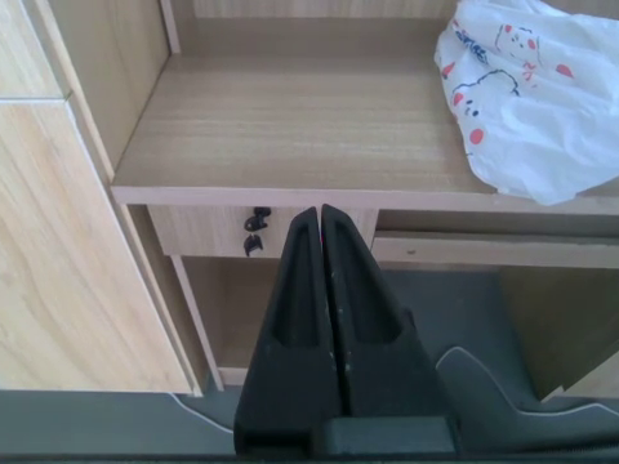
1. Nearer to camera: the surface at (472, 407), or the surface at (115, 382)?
The surface at (115, 382)
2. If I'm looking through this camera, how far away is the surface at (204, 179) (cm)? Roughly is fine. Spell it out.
Forty-eight centimetres
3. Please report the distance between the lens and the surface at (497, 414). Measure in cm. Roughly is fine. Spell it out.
One hundred two centimetres
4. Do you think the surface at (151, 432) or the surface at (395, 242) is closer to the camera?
The surface at (395, 242)
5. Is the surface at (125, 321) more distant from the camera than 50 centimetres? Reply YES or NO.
YES
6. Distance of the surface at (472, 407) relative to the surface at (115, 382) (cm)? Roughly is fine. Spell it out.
Eighty centimetres
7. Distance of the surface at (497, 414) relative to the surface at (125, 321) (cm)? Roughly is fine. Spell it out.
Eighty-five centimetres
